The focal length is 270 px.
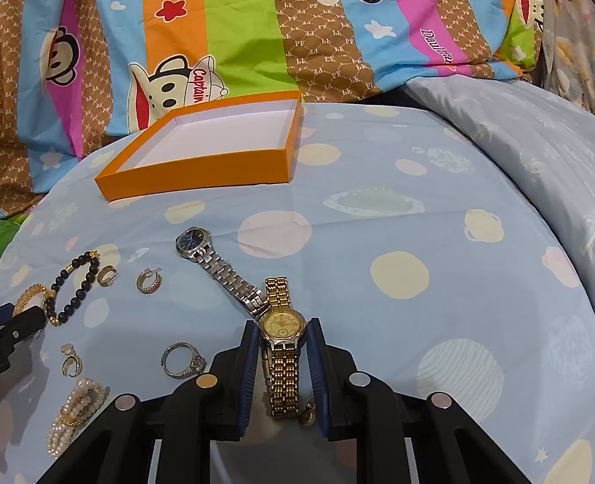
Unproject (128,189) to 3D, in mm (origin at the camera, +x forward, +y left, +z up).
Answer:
(233, 170, 56)

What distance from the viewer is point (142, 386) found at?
11.0 cm

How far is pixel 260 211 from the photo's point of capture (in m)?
0.198

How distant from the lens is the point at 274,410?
0.099 metres

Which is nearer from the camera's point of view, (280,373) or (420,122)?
(280,373)

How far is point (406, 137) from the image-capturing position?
278 millimetres

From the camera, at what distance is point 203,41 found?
1.353ft

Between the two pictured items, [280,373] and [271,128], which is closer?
[280,373]

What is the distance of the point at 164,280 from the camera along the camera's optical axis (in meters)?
0.160

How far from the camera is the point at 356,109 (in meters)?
0.356

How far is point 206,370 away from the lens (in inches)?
4.60

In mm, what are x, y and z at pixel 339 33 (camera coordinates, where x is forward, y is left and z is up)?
(415, -88, 414)

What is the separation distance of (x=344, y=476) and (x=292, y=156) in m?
0.236

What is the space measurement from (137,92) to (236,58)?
218 mm

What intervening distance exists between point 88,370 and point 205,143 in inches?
11.03

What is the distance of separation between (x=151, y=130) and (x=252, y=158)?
0.224m

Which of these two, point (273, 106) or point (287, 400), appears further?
point (273, 106)

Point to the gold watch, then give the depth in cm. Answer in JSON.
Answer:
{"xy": [283, 325], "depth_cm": 12.0}
